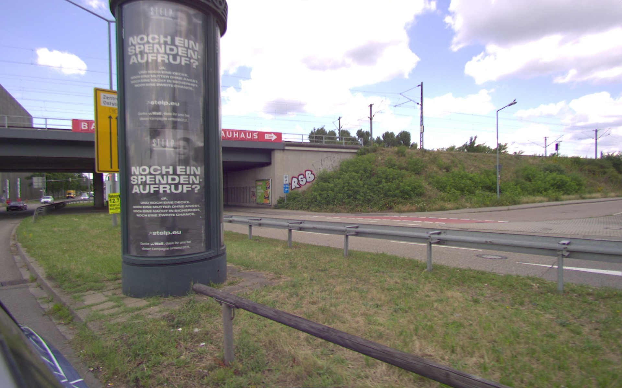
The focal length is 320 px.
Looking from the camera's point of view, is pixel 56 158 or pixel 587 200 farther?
pixel 587 200

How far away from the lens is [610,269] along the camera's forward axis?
6.76 meters

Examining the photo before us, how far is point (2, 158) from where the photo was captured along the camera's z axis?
84.5ft

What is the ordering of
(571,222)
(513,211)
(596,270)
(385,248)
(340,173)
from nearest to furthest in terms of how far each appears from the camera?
(596,270) → (385,248) → (571,222) → (513,211) → (340,173)

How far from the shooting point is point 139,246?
369 inches

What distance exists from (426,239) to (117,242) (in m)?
9.43

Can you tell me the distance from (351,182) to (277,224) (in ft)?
71.7

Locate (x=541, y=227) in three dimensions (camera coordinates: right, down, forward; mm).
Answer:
(11644, 1657, 15971)

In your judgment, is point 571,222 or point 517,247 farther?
point 571,222

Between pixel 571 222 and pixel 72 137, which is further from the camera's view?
pixel 72 137

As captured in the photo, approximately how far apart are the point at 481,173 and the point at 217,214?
3972 centimetres

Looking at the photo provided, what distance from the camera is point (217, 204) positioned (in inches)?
190

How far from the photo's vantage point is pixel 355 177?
30618mm

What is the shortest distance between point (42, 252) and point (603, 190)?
57.5 m

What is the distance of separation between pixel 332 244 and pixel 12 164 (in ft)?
112

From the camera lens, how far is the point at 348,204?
1112 inches

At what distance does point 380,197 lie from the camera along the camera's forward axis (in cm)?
2865

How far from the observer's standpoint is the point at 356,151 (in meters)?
37.2

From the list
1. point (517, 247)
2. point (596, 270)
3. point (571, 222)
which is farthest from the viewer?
point (571, 222)

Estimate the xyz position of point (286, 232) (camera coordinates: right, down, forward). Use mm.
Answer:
(-527, 1065, 8866)

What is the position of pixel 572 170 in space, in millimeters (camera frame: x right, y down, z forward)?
(39616, -3172, 47998)

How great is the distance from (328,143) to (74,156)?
23989 millimetres

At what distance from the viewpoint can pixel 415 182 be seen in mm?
28766
